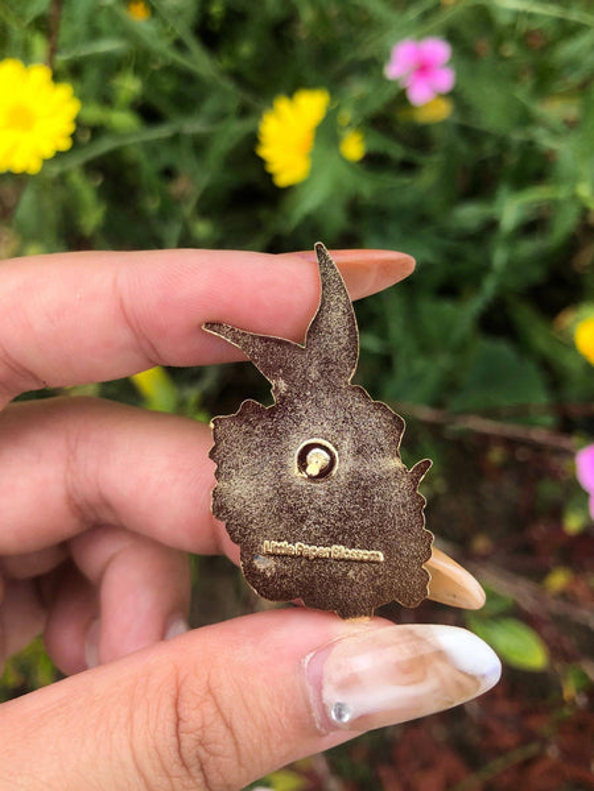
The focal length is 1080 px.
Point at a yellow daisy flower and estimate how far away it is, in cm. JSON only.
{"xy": [291, 135], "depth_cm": 38.8}
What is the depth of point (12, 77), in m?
0.35
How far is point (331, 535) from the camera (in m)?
0.27
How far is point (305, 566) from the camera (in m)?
0.27
